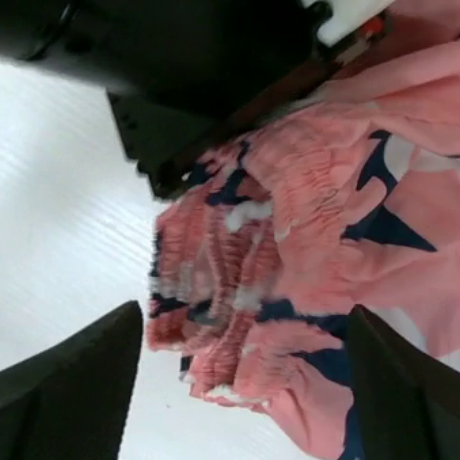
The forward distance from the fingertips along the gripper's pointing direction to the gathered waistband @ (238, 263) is 0.055m.
